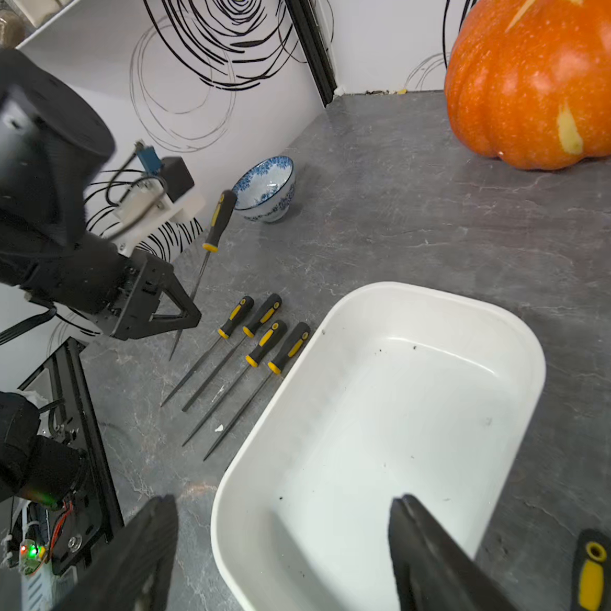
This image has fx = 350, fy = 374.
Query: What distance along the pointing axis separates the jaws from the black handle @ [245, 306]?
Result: Roughly 14.1 inches.
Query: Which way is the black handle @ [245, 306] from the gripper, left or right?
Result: Left.
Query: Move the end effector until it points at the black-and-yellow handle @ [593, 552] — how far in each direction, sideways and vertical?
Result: 7.0 inches right, then 4.6 inches down.
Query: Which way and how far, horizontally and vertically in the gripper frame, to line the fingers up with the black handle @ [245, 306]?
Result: 2.1 inches left, then 4.4 inches down.
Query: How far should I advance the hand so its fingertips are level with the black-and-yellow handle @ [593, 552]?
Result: Roughly 2.4 inches.
